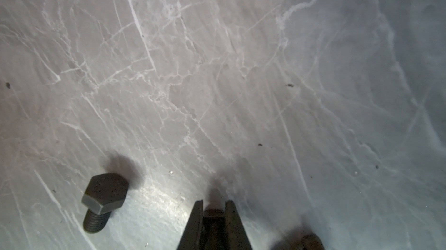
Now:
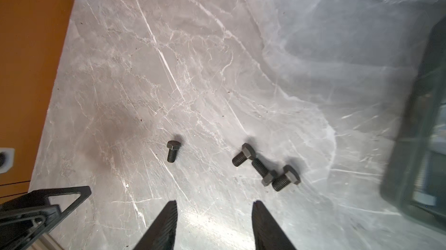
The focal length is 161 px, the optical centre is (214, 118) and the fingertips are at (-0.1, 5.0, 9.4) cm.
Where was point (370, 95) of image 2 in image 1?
out of view
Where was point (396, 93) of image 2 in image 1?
out of view
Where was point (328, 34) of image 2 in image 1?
out of view
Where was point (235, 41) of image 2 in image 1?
out of view
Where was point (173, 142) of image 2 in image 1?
[108, 181]
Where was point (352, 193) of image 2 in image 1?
out of view
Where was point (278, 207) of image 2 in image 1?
out of view
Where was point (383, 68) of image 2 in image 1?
out of view
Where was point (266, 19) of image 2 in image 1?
out of view
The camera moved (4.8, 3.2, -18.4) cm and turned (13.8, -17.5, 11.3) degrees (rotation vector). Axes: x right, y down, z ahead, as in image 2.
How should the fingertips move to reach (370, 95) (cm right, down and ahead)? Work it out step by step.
Same point in image 1: out of view, so can't triangulate
Depth by eye ≈ 19.4 cm
Right of the camera ≈ 18.9 cm
Down from the camera ≈ -2.6 cm
From the fingertips = (right, down, depth) - fingertips = (18.9, -2.6, 19.4) - (-0.1, 5.0, 9.4) = (19.0, -7.6, 10.0) cm
Between the fingers? no
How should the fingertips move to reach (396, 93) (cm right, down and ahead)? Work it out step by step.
Same point in image 1: out of view, so can't triangulate
Depth by eye ≈ 18.5 cm
Right of the camera ≈ 21.0 cm
Down from the camera ≈ -2.7 cm
From the fingertips = (right, down, depth) - fingertips = (21.0, -2.7, 18.5) - (-0.1, 5.0, 9.4) = (21.1, -7.7, 9.1) cm
Between the fingers? no
